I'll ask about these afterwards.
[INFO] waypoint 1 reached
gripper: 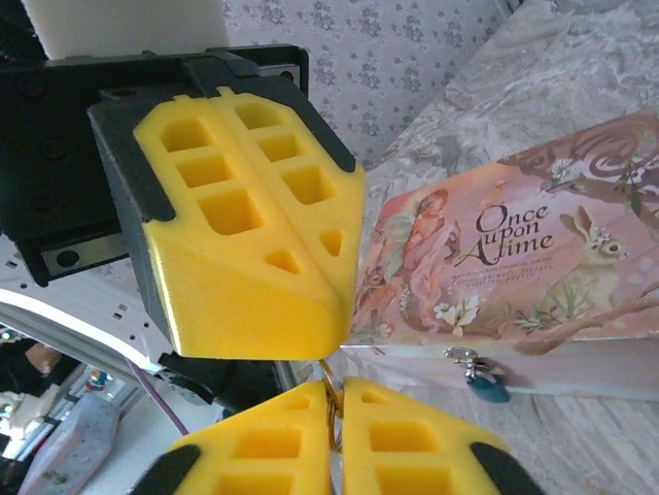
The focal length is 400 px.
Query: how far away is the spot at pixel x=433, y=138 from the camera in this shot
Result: Approx. 63.5 cm.
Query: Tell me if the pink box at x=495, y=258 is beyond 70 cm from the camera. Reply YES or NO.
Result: NO.
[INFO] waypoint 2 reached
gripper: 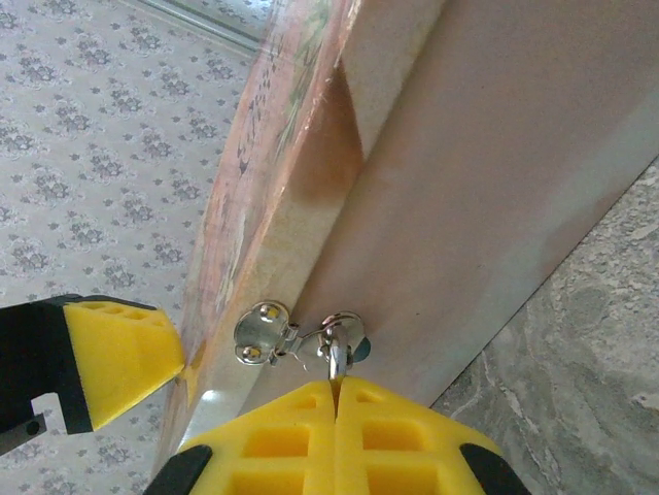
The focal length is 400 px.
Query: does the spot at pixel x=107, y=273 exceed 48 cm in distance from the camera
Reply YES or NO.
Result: YES.
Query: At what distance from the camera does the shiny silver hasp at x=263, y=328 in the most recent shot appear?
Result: Approx. 10.2 cm.
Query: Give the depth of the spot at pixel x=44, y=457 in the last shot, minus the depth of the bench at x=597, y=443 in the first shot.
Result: 37.5 cm.
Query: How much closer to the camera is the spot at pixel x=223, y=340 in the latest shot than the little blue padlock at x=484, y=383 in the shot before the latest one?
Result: 18.0 cm.
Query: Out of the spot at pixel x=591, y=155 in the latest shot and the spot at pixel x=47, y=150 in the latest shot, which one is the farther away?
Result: The spot at pixel x=47, y=150 in the latest shot.
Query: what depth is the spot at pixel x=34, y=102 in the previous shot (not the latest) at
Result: Approx. 9.4 cm.
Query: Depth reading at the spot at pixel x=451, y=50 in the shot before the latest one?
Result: Approx. 76.5 cm.
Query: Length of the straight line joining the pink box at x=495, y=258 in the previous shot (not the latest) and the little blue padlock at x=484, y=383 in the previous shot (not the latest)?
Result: Approx. 9.0 cm.
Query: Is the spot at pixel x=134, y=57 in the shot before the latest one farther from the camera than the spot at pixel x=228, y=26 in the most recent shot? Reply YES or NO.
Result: NO.
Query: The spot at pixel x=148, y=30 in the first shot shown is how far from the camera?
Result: Approx. 11.4 cm.
